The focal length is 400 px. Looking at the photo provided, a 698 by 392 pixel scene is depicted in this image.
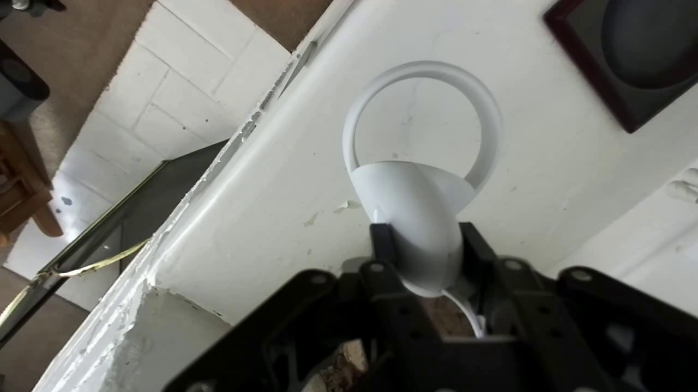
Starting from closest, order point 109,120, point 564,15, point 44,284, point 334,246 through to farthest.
1. point 564,15
2. point 334,246
3. point 44,284
4. point 109,120

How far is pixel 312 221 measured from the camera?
1.095 feet

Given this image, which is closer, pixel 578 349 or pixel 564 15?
pixel 578 349

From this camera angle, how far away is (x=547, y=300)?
101mm

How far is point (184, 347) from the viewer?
0.33 metres

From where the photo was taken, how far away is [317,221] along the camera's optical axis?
33.4cm

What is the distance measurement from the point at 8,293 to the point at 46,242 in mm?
406

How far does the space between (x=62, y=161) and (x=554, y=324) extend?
195.6cm

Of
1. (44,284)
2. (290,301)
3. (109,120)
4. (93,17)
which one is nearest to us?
(290,301)

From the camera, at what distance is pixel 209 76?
147.6 centimetres

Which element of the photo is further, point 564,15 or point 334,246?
point 334,246

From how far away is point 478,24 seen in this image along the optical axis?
266 mm

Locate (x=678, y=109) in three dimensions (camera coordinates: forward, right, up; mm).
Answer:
(295, 241, 66)

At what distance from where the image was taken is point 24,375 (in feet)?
7.19

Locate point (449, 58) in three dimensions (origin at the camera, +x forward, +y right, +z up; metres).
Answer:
(0.276, 0.068, 0.097)

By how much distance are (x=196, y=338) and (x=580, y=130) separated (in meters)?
0.35

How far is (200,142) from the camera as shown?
1591 millimetres

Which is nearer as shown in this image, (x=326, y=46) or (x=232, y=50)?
(x=326, y=46)

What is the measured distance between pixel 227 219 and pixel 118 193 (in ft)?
5.35

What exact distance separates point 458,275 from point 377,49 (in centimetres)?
18.0

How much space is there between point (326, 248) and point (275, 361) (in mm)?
254

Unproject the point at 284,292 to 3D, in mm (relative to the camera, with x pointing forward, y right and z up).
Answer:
(113, -19, -27)

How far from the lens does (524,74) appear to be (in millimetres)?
282
